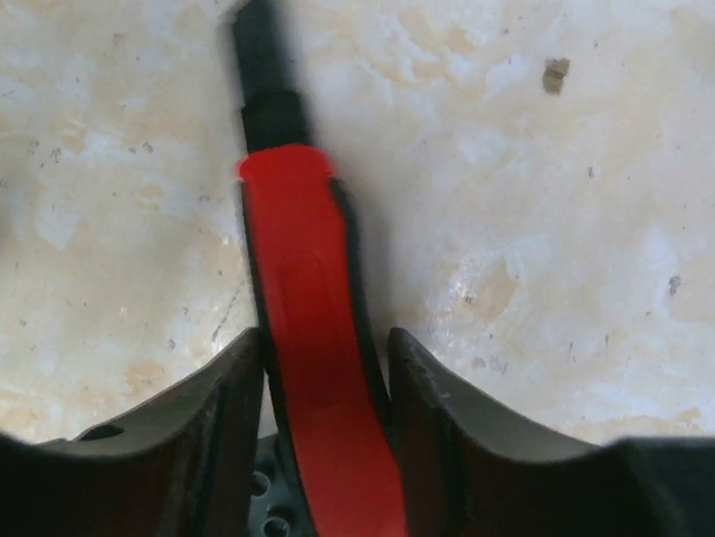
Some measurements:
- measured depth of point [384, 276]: 149 mm
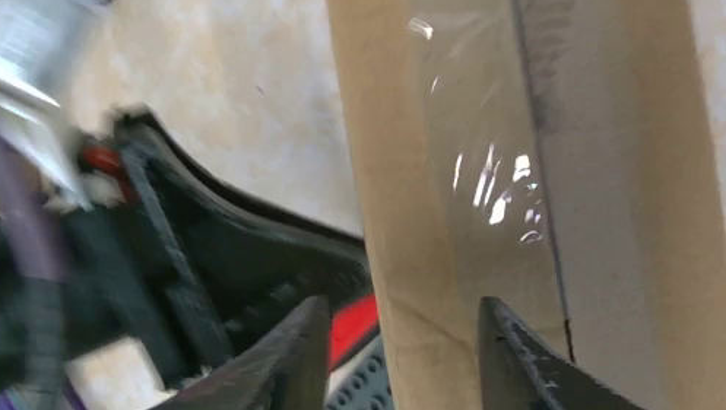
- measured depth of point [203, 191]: 229 mm
